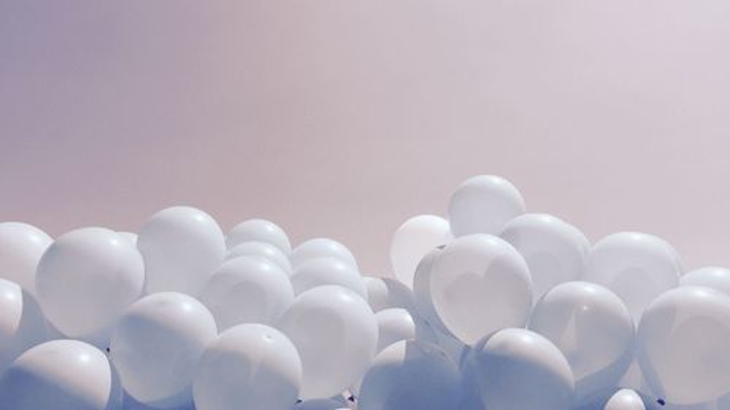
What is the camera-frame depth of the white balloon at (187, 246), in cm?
162.7
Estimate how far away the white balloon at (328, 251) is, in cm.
202.3
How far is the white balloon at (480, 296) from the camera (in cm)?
141.8
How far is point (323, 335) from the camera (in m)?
1.422
